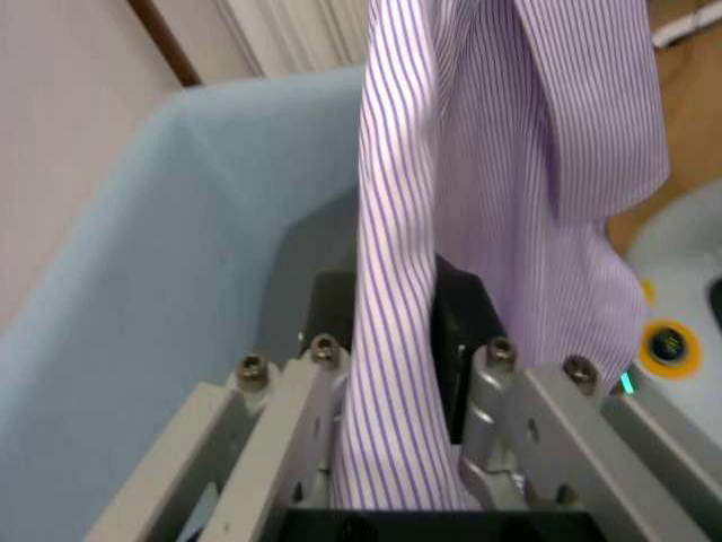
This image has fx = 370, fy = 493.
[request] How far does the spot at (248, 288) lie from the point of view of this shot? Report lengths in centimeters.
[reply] Approximately 87.5 cm
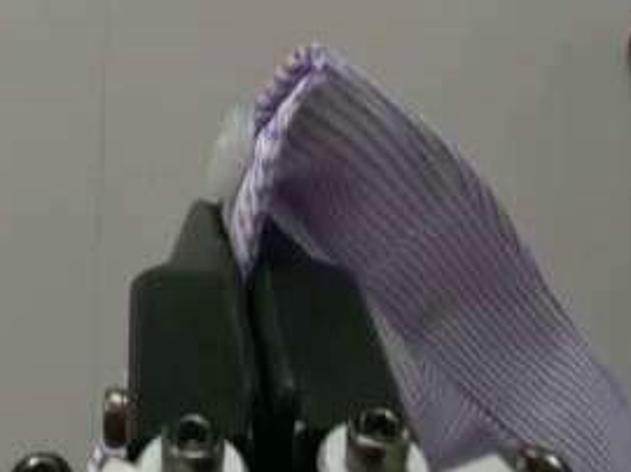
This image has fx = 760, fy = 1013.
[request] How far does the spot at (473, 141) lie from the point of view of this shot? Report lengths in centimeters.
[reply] Approximately 92.1 cm
